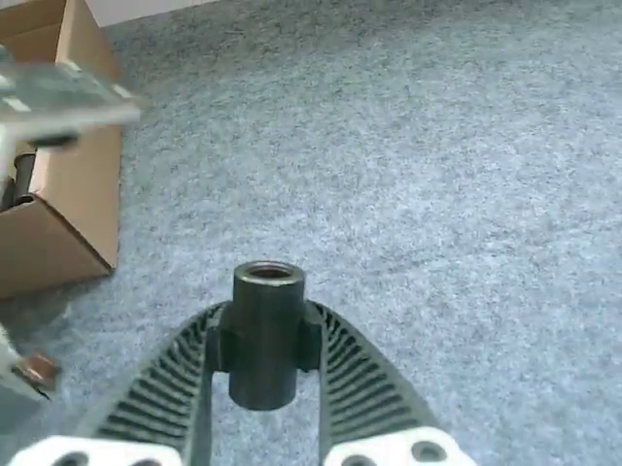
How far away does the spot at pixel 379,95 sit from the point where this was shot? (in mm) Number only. 292
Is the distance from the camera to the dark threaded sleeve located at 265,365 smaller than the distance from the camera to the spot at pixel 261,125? yep
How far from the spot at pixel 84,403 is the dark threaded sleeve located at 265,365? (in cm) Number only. 13.0
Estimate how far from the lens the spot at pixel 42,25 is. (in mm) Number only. 301
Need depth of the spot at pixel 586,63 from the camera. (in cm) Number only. 28.2
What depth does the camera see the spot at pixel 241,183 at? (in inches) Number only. 10.3
